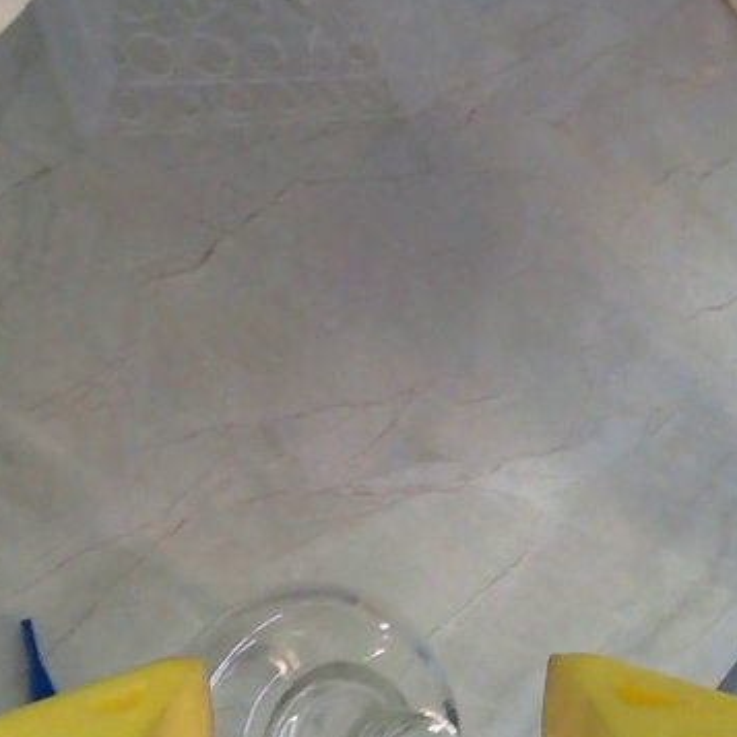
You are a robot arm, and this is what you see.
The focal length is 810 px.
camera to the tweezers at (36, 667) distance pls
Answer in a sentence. The camera is separated from the tweezers at (36, 667) by 20 cm.
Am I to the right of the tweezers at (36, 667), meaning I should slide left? Yep
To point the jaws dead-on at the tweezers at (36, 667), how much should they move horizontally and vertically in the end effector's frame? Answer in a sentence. Aligning the claw with the tweezers at (36, 667) in gripper coordinates takes 9 cm to the left and 8 cm down.
